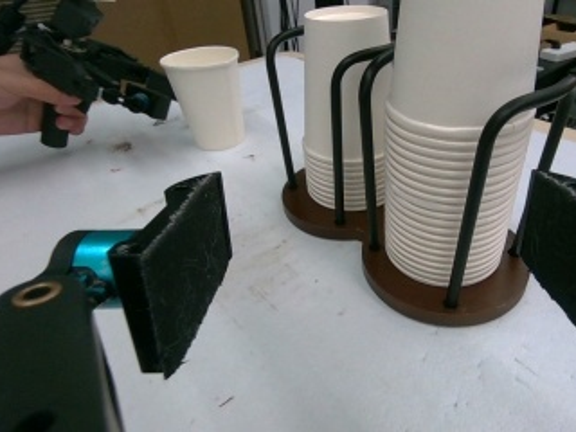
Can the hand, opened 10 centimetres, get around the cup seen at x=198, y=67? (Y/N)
Y

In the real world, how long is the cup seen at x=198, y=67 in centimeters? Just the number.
11

